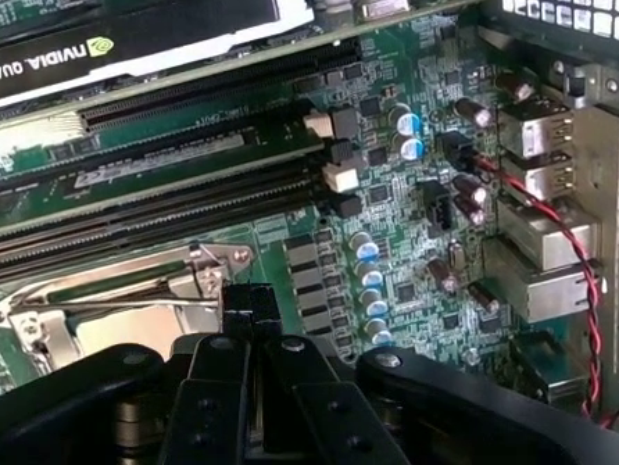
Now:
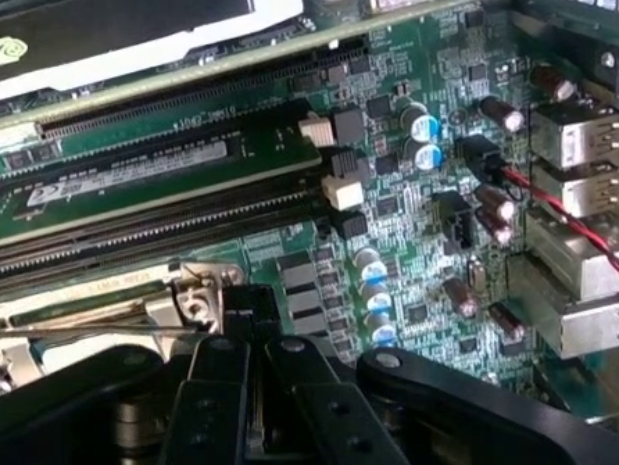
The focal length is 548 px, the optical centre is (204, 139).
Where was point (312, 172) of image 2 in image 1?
[315, 160]
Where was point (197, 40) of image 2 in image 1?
[238, 40]
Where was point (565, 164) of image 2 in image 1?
[526, 154]
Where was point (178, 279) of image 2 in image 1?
[197, 259]
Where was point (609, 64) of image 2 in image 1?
[560, 70]
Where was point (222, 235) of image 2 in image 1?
[236, 219]
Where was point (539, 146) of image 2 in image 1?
[506, 141]
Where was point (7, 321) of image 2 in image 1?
[45, 298]
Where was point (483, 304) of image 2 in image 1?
[463, 283]
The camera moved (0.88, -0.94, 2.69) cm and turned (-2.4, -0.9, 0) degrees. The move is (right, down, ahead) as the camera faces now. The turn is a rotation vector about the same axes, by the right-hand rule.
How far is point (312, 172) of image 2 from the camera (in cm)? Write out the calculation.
In image 1: (315, 160)
Lens distortion: small
With the camera's turn undone = (315, 160) rotated by (2.4, 0.9, 0) degrees = (324, 137)
Parallax in y = 137 - 172 = -35 px
Pixels from centre = 137 - 139 = -2 px
Depth = (focal length * move down - pixels from centre * move ahead) / parallax = (548 * (-0.94) - (-2) * 2.69) / (-35) = (-515.12 - (-5.38)) / (-35) = -509.74 / (-35) = 14.6 cm
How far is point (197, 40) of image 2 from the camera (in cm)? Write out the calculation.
In image 1: (238, 40)
Lens distortion: small
With the camera's turn undone = (238, 40) rotated by (2.4, 0.9, 0) degrees = (247, 16)
Parallax in x = 247 - 197 = 50 px
Pixels from centre = 247 - 204 = 43 px
Depth = (focal length * move right - pixels from centre * move ahead) / parallax = (548 * 0.88 - 43 * 2.69) / 50 = (482.24 - 115.67) / 50 = 366.57 / 50 = 7.3 cm
